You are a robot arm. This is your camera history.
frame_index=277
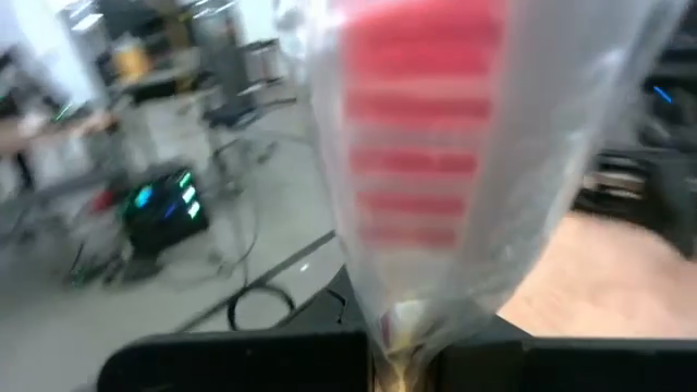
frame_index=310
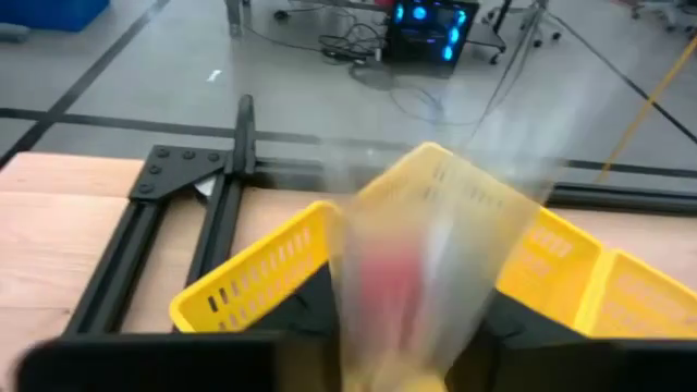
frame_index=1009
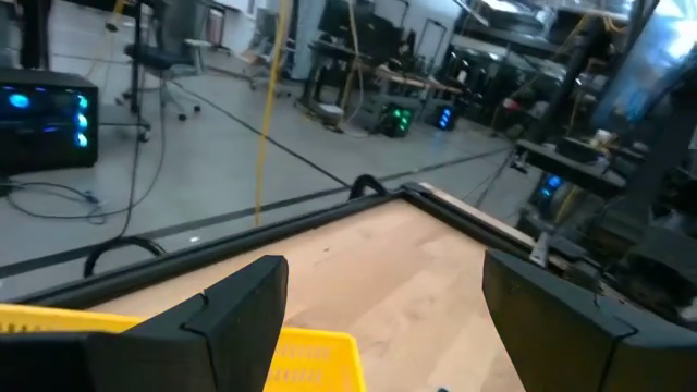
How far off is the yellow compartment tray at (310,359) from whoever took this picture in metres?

~0.29 metres

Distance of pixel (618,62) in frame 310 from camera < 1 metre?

No

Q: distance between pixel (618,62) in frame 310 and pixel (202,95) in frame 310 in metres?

~3.36 metres

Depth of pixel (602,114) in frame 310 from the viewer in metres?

~2.29 metres

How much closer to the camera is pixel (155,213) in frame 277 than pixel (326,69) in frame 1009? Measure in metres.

2.39 metres

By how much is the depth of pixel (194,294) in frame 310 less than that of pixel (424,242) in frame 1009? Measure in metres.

0.44 metres

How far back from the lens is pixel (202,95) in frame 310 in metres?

~1.88 metres

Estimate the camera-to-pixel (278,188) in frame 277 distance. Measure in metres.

~2.96 metres

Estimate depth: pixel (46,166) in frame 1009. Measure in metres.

~1.94 metres

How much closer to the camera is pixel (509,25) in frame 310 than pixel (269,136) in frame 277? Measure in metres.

1.23 metres

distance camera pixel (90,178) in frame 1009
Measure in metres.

~2.00 metres

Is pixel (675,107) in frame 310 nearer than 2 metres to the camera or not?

No

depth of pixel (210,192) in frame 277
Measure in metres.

~2.86 metres

